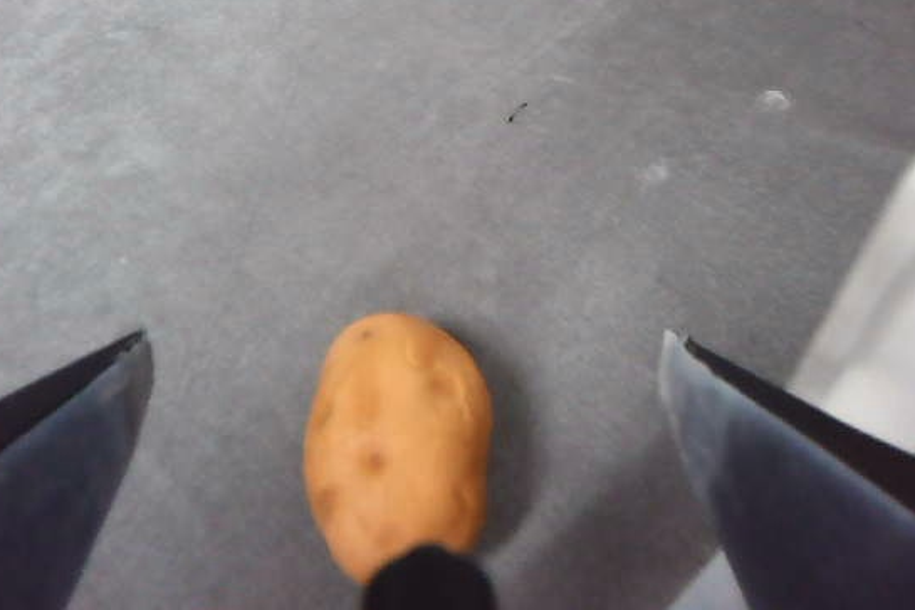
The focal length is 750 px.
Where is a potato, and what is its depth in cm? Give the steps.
Location: (398, 444)
Edge pixels: (388, 562), (407, 314)
Size in pixels = sqrt((407 - 388)^2 + (562 - 314)^2) = 249 px
Real size: about 8.0 cm
Distance = focal length * real size / size in pixels = 750 * 8.0 / 249 = 24.1 cm
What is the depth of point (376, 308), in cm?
31.4
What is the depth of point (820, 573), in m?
0.094
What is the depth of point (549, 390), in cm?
28.3
